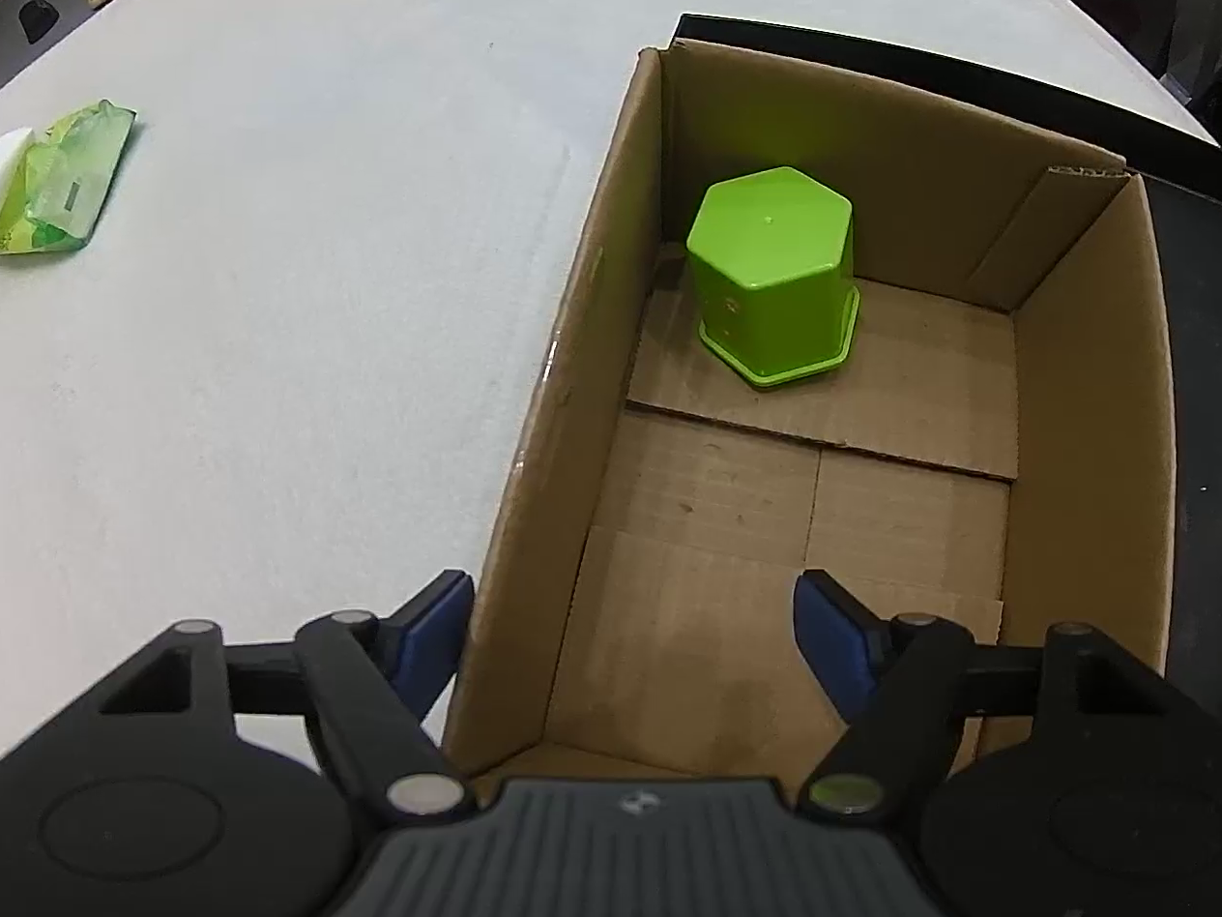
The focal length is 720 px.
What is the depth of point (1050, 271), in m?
0.207
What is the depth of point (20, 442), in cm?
26.0
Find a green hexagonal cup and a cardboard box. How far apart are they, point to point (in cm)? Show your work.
Green hexagonal cup: at (771, 240), depth ≈ 19.4 cm
Cardboard box: at (985, 454), depth ≈ 21.7 cm
Gap in the image plane ≈ 9.9 cm
Depth gap = 21.7 - 19.4 = 2.3 cm
Distance = √(gap in the image plane² + depth gap²) = √(9.9² + 2.3²) = 10.2 cm
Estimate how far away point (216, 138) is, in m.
0.322
